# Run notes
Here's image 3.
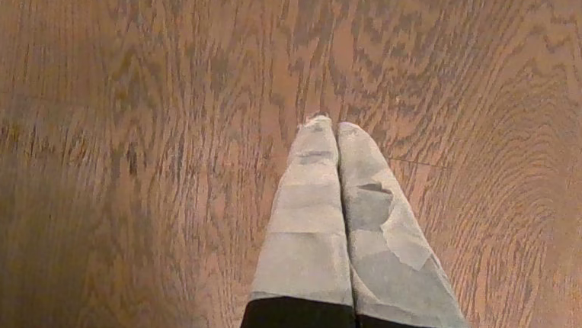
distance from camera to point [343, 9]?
55.5 cm
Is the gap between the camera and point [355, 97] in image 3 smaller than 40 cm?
No
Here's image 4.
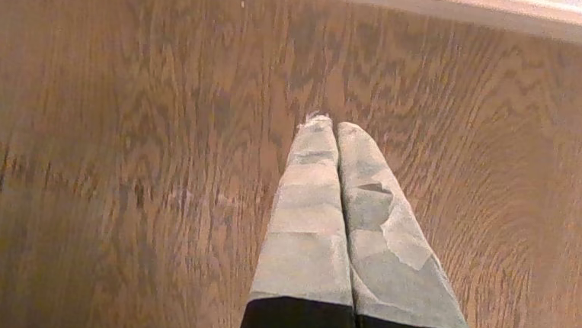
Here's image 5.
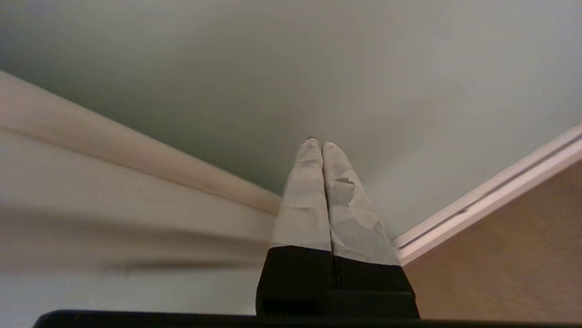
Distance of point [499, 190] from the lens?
65.4 cm
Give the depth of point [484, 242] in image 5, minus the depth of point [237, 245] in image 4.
9.3 cm
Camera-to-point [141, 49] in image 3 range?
55.2 cm
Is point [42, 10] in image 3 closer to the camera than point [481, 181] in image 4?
Yes
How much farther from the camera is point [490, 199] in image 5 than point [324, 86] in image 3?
9.1 cm
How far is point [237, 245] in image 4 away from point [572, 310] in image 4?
43.6 cm
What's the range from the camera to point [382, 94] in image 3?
56.8 cm
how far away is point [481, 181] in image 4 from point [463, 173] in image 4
2.5 cm
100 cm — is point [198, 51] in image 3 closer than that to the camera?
Yes
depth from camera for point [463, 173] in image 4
62.4 cm
